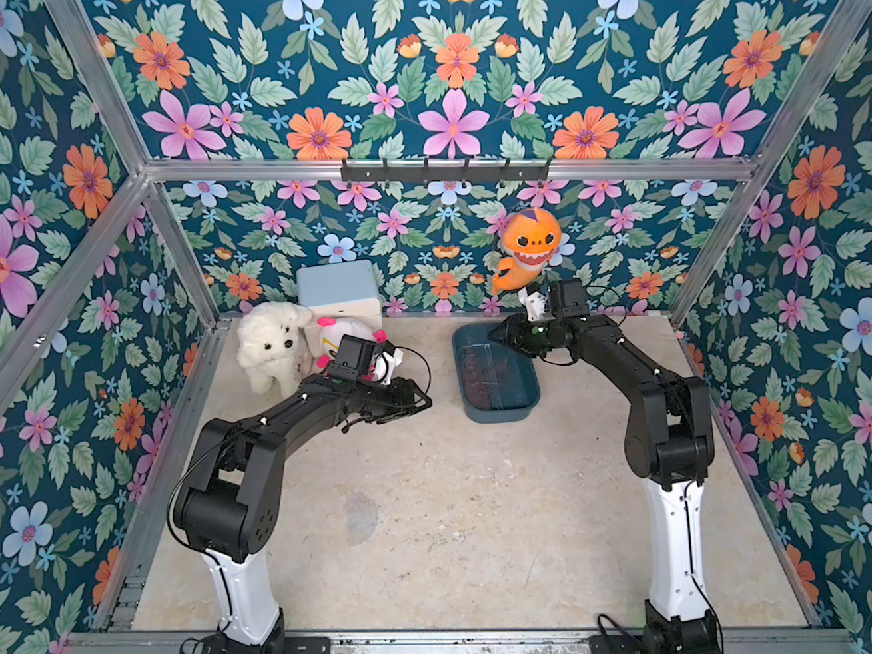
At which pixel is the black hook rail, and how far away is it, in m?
(466, 174), 0.939 m
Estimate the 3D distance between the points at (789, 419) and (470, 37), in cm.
88.7
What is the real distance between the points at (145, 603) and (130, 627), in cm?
3.8
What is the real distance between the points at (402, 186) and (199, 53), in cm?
41.2
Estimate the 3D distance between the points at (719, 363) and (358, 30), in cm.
100.0
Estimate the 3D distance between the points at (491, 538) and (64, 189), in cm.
92.1
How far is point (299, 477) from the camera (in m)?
0.96
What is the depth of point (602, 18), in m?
0.77
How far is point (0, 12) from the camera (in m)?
0.66
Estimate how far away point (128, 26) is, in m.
0.78
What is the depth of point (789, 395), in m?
0.91
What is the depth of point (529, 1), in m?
0.75
